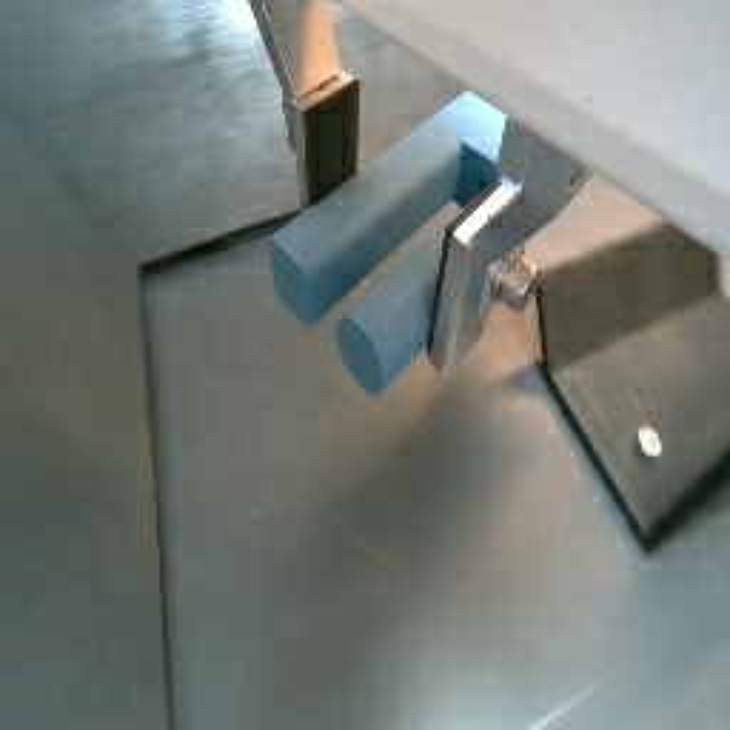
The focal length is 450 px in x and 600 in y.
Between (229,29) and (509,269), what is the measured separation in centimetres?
25.0

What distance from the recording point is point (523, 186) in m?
0.106

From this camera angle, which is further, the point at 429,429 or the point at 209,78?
the point at 209,78

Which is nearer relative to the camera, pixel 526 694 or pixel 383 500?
pixel 526 694

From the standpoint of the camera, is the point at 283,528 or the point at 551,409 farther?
the point at 551,409

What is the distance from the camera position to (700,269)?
0.251 m

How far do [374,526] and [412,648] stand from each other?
4.3 cm

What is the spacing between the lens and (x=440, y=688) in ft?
0.585

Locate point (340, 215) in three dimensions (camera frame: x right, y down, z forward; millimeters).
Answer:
(-5, -39, 152)

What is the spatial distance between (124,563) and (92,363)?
0.080 m

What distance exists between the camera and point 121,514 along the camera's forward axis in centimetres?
19.6

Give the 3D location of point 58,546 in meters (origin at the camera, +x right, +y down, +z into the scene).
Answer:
(-0.115, 0.052, 0.170)

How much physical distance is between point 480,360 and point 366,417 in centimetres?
7.0

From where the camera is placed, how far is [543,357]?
0.820 feet

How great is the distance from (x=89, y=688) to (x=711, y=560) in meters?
0.256

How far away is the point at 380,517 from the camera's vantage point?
21.1 cm

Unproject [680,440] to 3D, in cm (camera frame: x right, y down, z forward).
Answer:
(15.8, 2.7, 21.6)

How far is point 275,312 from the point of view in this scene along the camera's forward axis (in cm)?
27.3

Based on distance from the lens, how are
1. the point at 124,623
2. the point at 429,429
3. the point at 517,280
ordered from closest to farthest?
the point at 517,280, the point at 124,623, the point at 429,429

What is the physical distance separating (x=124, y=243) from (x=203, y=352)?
3.15 inches

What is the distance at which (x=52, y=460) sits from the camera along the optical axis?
184 millimetres

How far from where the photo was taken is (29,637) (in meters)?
0.150

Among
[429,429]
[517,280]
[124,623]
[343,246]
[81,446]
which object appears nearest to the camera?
[517,280]
